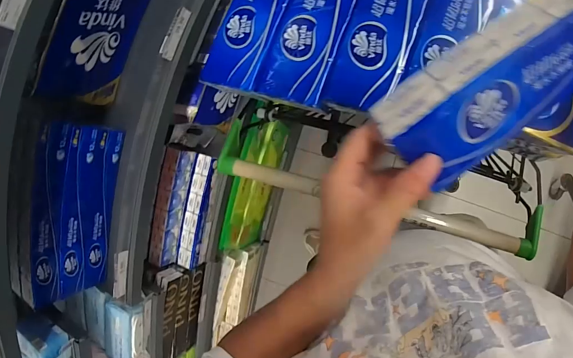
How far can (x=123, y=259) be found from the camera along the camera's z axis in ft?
2.030

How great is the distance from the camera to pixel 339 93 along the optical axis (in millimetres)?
343

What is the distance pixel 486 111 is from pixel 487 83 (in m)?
0.021

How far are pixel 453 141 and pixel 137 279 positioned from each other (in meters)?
0.660

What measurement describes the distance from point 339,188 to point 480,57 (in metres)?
0.138

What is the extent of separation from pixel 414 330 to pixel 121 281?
0.597 meters

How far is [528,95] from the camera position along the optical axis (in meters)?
0.197

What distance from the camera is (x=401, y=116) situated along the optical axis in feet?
0.720

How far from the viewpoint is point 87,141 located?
1.758ft

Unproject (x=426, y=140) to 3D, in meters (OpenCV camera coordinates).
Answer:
(0.092, -0.027, 0.215)

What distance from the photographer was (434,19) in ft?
1.005

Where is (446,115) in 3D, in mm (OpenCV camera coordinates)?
(103, -44, 206)

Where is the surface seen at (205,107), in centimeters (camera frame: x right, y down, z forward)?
(-20.0, -17.1, 80.3)

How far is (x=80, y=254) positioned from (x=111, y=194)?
0.135 m

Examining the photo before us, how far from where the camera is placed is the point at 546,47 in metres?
0.173

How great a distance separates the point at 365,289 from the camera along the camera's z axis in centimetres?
32.8

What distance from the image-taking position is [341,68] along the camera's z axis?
340mm
